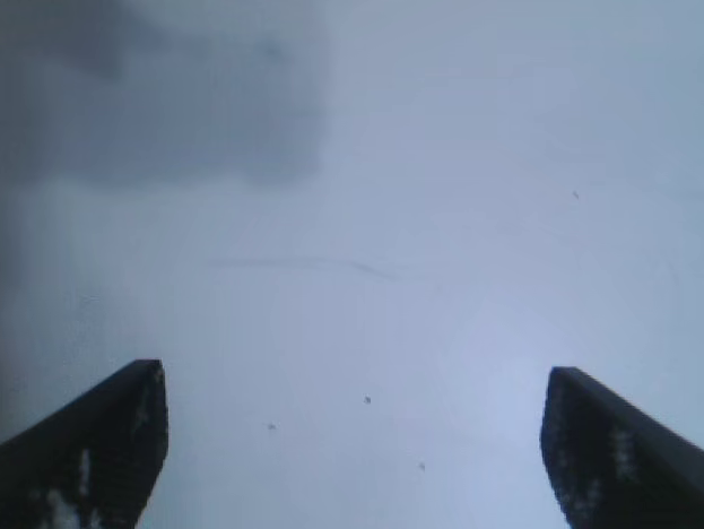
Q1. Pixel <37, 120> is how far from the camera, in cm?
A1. Around 26.3 centimeters.

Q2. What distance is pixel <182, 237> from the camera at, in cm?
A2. 27.0 centimeters, roughly.

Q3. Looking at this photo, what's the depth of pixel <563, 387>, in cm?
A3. Close to 11.2 centimeters.

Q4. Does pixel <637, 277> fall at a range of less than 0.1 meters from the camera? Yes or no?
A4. no

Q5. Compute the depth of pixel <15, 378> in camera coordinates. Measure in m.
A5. Estimated at 0.267 meters.

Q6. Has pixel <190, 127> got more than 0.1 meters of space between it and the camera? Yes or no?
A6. yes

